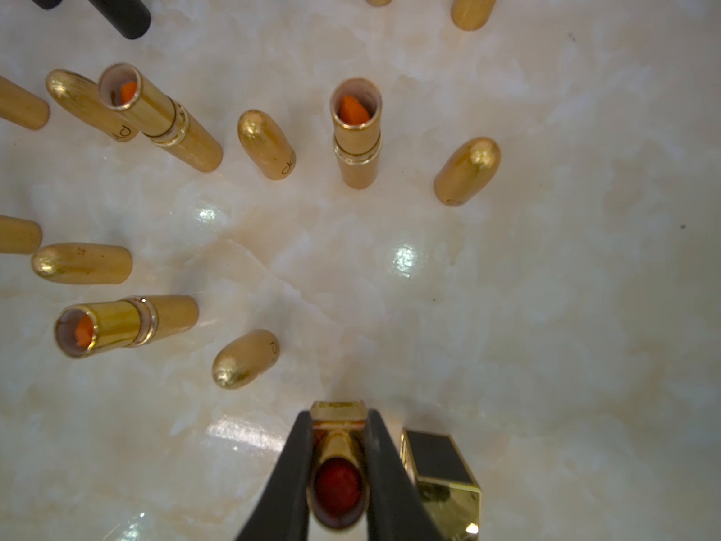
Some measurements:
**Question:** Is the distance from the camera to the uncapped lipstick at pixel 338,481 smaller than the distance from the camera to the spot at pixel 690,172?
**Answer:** Yep

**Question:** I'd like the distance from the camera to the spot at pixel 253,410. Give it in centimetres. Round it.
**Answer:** About 15 centimetres

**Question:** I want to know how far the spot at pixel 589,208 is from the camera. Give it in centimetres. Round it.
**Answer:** About 15 centimetres

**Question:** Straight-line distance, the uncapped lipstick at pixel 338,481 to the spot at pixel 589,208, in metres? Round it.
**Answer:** About 0.15 metres

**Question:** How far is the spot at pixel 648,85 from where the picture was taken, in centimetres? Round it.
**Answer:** About 15 centimetres

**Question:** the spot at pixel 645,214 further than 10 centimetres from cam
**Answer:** Yep

